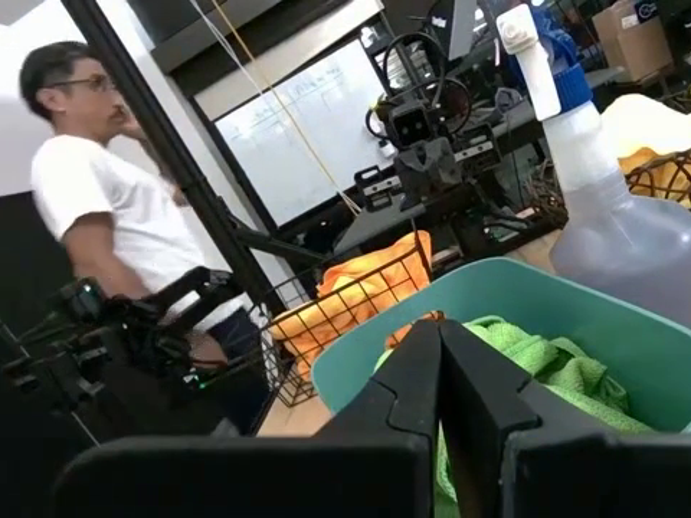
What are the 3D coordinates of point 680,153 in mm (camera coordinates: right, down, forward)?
(317, -101, 409)

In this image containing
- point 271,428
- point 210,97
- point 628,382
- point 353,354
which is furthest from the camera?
point 210,97

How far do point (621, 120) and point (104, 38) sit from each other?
0.731 metres

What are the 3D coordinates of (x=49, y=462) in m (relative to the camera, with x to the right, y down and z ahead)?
(-1.267, 0.880, 2.160)

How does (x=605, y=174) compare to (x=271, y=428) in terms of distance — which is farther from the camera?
(x=271, y=428)

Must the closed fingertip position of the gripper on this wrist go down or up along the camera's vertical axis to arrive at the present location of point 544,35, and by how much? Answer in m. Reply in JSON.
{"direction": "up", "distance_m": 0.139}

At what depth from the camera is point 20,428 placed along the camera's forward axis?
2.118m

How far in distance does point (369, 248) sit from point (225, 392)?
491mm

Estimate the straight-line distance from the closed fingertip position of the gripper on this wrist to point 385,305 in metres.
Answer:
0.481

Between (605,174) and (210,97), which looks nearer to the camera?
(605,174)

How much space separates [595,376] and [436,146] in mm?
369

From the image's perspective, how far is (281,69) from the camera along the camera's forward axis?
11.300 feet

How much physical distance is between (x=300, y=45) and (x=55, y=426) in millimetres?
2725

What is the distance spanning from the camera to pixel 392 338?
398 mm

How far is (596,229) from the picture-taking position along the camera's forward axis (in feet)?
0.920

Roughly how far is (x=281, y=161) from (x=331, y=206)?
508 millimetres

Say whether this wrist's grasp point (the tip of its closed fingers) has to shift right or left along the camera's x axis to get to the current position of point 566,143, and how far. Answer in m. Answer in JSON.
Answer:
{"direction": "right", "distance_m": 0.108}

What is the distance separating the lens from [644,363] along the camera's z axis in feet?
0.731

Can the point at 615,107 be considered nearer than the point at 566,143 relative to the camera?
No

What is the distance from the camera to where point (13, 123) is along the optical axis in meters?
2.844

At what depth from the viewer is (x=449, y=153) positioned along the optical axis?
21.99 inches

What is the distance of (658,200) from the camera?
262 mm

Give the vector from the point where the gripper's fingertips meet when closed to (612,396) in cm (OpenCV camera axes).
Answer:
(12.8, 5.9, 14.2)

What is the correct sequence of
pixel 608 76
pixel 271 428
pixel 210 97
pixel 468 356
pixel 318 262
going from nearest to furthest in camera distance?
pixel 468 356 → pixel 271 428 → pixel 318 262 → pixel 608 76 → pixel 210 97

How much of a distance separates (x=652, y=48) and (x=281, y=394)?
2371 mm

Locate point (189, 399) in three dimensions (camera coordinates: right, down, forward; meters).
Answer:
(-0.291, 0.265, 0.918)

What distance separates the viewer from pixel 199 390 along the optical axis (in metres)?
0.919
